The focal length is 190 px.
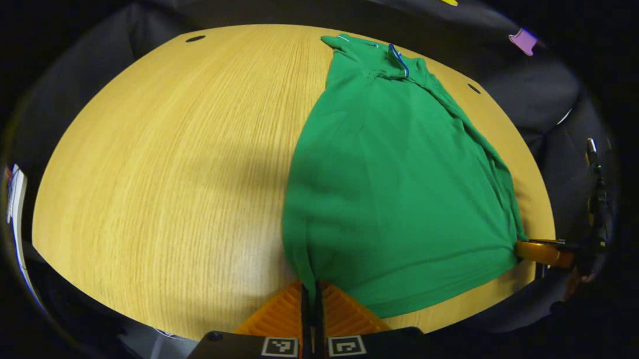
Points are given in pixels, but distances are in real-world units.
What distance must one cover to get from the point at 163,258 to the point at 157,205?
0.191 ft

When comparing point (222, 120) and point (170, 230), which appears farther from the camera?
point (222, 120)

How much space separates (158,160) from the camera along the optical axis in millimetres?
143

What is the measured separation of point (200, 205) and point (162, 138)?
0.11 metres

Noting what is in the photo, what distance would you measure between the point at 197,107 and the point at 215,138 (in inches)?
2.83

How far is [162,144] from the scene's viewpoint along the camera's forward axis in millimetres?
152

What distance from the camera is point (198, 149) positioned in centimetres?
15.8

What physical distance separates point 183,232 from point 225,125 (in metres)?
0.13

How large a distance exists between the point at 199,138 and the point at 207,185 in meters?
0.06

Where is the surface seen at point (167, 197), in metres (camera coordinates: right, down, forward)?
(-0.140, 0.016, 0.131)

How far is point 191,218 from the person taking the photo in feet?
0.42

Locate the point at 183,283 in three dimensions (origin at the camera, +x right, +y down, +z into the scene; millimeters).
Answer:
(-113, 98, 102)

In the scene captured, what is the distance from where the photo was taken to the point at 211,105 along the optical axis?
0.18m

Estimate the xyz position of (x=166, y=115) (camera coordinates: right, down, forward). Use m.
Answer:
(-0.195, -0.102, 0.170)

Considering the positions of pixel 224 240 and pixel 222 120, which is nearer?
pixel 224 240

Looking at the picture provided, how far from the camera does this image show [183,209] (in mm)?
131

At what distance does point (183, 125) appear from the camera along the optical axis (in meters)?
0.17

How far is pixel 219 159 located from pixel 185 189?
0.152ft

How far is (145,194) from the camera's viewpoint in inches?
4.94

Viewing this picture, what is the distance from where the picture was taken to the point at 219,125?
175 mm
